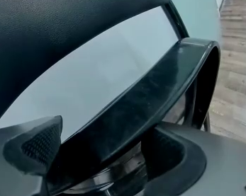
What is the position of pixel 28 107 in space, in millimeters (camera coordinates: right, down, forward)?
(-330, 56, 305)

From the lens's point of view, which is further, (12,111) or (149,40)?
(149,40)

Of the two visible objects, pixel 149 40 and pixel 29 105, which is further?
pixel 149 40

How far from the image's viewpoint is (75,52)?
312mm

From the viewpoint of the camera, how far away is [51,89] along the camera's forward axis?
0.323m

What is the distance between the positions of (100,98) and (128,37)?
0.908 ft

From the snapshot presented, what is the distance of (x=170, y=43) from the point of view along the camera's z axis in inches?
20.96

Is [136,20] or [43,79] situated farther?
[136,20]

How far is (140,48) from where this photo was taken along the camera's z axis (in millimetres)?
443

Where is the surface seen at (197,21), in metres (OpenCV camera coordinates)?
(0.487, -0.426, 0.504)

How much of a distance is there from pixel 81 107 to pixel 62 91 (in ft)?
0.326

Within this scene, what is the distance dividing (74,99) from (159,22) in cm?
53.8

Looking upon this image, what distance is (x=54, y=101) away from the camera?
347 mm

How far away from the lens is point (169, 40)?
0.522m

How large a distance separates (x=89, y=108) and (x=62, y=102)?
0.350 feet

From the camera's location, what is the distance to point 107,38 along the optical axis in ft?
1.145

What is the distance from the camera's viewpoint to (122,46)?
39.4 cm

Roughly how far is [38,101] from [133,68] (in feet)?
1.322

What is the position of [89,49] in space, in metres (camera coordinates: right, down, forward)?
(-0.114, -0.168, 0.332)

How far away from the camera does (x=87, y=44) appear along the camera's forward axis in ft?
1.044

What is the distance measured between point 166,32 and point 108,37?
34.8 centimetres
